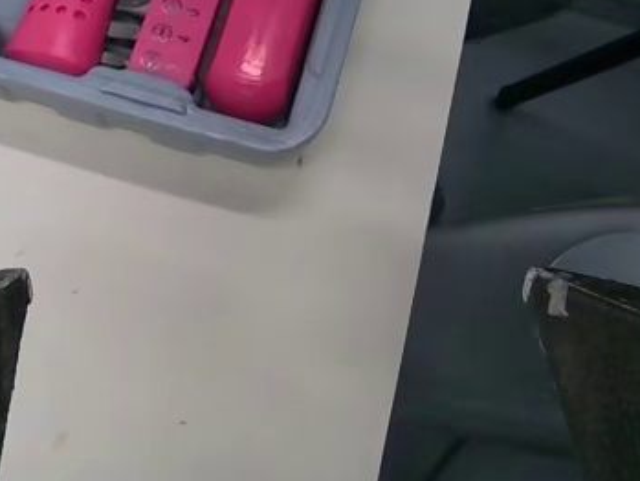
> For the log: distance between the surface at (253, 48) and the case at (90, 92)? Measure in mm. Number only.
41
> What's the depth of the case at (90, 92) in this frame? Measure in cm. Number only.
16.5
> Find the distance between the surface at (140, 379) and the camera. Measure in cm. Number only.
17.1
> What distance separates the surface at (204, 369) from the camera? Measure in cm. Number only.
17.4
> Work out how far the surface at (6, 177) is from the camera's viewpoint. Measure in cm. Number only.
17.6
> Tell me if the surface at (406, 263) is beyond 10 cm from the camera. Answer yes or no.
yes
